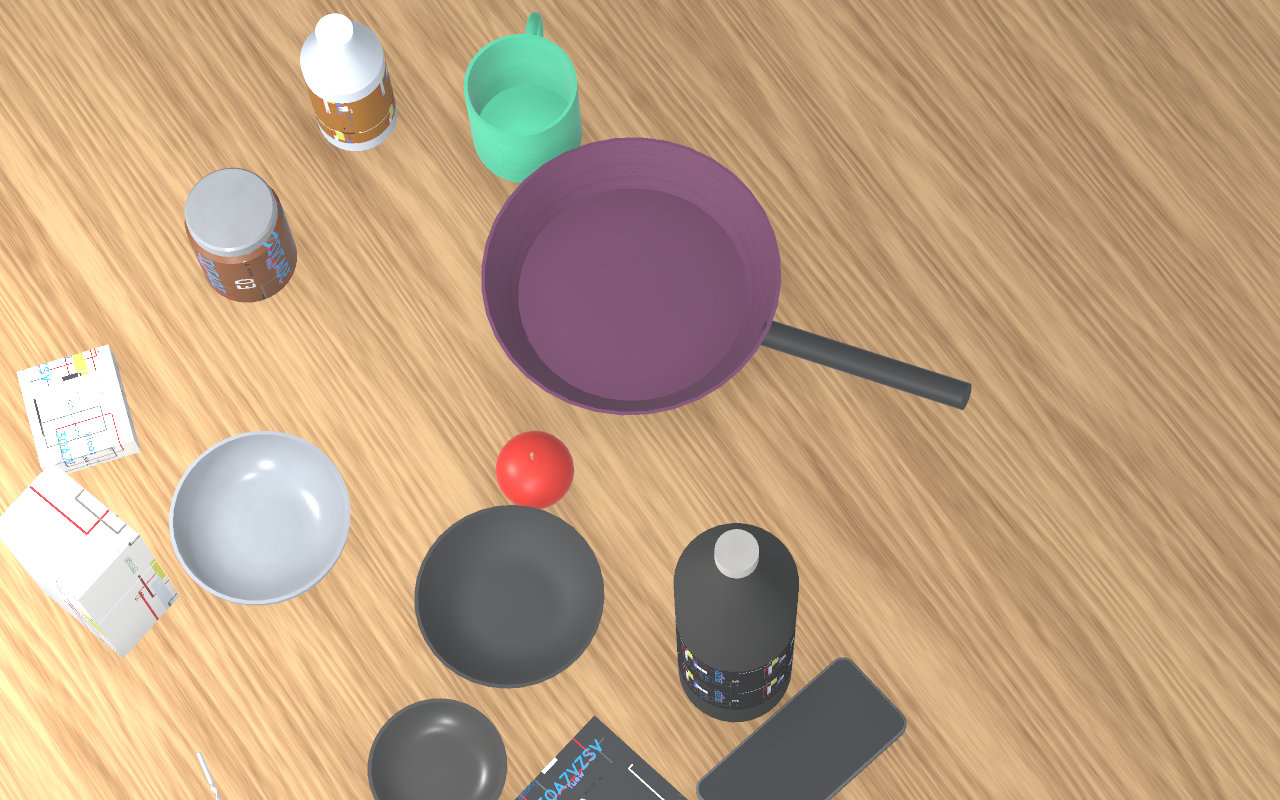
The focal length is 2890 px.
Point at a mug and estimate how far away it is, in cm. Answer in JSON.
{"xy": [522, 102], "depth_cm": 240.2}
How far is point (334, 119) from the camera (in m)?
2.342
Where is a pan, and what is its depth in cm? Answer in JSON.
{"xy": [650, 283], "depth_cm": 234.4}
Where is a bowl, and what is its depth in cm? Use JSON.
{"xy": [260, 518], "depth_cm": 228.5}
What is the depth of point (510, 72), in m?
2.381
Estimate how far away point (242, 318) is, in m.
2.348
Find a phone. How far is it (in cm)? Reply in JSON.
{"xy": [810, 741], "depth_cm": 220.7}
